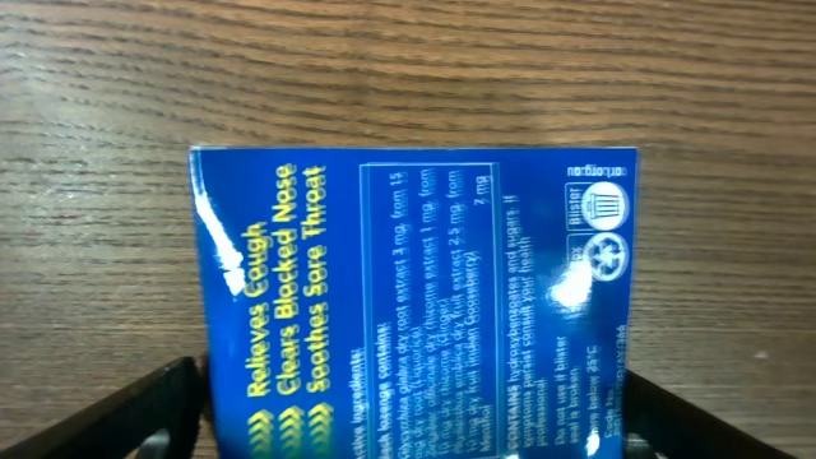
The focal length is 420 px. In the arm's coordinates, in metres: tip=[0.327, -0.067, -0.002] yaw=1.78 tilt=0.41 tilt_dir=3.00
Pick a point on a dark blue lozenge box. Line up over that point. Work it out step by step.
Dark blue lozenge box: at (415, 306)
Spot straight below the gripper: (403, 379)
Offset right in the picture: about 0.000 m
Offset up in the picture: about 0.020 m
Picture right, in the arm's axes = (cos(yaw), sin(yaw)) = (cos(1.78), sin(1.78)) = (-0.208, 0.978)
Picture up, in the arm's axes = (-sin(yaw), cos(yaw)) = (-0.978, -0.208)
Move = offset right * picture right + offset up * picture up = 0.000 * (-0.208, 0.978) + 0.020 * (-0.978, -0.208) = (-0.020, -0.004) m
Goal = tip + move = (0.327, -0.067) + (-0.020, -0.004) = (0.307, -0.071) m
Length of the move = sqrt((-0.020)^2 + (-0.004)^2) = 0.02040 m
Lined up already (within 0.02 m)? 0.02040 >= 0.02, so no
